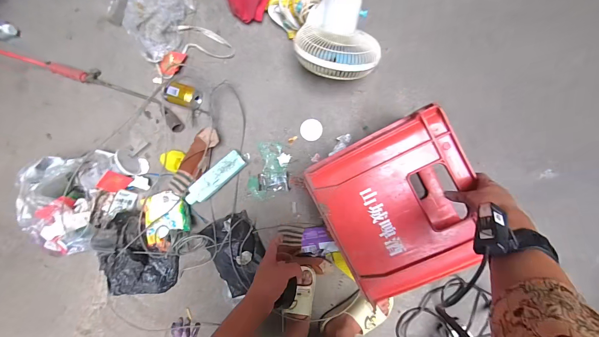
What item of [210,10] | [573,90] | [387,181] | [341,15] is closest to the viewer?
[387,181]

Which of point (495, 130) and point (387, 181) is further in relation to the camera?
point (495, 130)

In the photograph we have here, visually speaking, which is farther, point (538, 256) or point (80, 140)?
point (80, 140)

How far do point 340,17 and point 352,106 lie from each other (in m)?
0.23

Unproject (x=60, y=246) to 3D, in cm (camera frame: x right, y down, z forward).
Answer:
(-67.7, 22.1, 75.2)

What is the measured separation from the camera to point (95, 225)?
2.564 feet

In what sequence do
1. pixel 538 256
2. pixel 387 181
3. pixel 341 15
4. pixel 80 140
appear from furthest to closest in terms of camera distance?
pixel 80 140 → pixel 341 15 → pixel 387 181 → pixel 538 256

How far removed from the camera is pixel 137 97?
0.83m

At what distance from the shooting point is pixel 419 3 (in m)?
0.70

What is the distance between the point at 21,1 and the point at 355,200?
1.25 metres

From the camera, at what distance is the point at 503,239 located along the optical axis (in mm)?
323

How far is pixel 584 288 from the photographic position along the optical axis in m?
0.70

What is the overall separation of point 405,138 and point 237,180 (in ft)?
1.65

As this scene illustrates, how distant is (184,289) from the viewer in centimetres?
86.0

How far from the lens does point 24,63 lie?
88.6cm

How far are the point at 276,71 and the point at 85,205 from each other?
2.251 ft

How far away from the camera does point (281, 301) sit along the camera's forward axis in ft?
1.38

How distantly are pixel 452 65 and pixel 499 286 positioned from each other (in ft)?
2.01

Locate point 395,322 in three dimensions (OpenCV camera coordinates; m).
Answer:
(0.281, 0.453, 0.781)

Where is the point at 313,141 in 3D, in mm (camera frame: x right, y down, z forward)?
(40, -77, 770)

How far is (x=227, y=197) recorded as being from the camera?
82.2 centimetres

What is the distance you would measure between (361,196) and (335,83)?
14.25 inches

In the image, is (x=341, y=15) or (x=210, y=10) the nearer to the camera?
(x=341, y=15)
